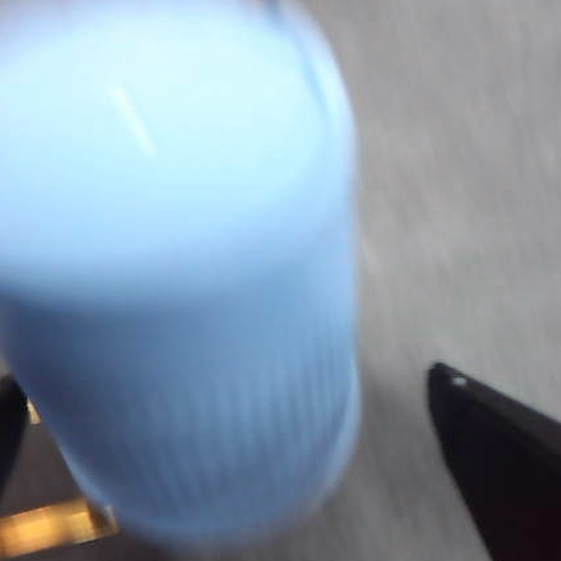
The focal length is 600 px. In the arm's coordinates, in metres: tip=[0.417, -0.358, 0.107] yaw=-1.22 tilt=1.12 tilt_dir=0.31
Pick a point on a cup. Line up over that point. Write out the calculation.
Cup: at (156, 251)
Going straight down, the gripper lands at: (230, 386)
Error right in the image ~ -0.013 m
Error up in the image ~ -0.016 m (measured parallel to the ground, though from here the point appears above the landing spot)
Image right, in the arm's axes = (cos(yaw), sin(yaw)) = (cos(-1.22), sin(-1.22)) = (0.344, -0.939)
Image up, in the arm's axes = (-sin(yaw), cos(yaw)) = (0.939, 0.344)
Move = error right * image right + error up * image up = -0.013 * (0.344, -0.939) + (-0.016) * (0.939, 0.344) = (-0.019, 0.007) m
Target = tip + move = (0.417, -0.358) + (-0.019, 0.007) = (0.398, -0.351) m
Length of the move = sqrt((-0.019)**2 + 0.007**2) = 0.02025 m
Lined up already (within 0.02 m)? 0.02025 >= 0.02, so no
